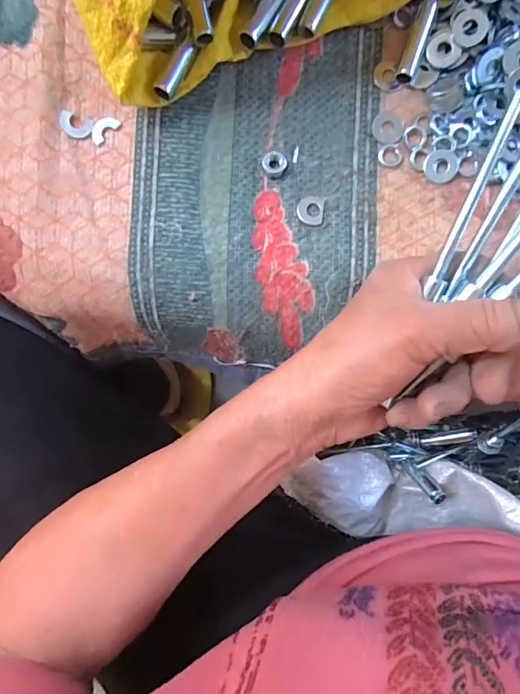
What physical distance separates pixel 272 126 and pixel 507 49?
134 mm

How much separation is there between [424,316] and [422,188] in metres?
0.10

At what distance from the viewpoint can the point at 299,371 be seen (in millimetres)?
211

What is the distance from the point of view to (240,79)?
255mm

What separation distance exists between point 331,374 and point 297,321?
6.6 cm

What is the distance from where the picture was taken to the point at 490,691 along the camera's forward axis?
7.47 inches

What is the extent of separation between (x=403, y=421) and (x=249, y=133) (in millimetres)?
183

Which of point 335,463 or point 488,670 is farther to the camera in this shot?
point 335,463

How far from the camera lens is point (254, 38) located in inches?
9.40

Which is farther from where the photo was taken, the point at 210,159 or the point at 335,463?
the point at 335,463

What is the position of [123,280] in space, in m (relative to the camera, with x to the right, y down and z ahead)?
(-0.078, -0.038, 0.251)

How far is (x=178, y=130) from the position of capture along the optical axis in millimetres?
253

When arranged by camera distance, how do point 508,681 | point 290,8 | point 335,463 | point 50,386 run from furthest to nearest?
point 335,463 → point 50,386 → point 290,8 → point 508,681

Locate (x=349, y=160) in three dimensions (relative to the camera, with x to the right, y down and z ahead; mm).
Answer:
(52, -109, 256)

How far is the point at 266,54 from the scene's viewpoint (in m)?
0.25

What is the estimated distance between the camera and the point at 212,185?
0.25 meters

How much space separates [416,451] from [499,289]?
0.22 meters

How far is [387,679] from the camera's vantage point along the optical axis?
0.597 feet

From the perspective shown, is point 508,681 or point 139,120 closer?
point 508,681

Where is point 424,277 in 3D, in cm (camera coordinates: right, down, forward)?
(8.0, -3.4, 21.3)

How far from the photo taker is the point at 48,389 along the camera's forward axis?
0.30 m

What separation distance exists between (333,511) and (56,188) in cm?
30.4

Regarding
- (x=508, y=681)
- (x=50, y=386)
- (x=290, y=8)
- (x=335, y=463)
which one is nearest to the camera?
(x=508, y=681)
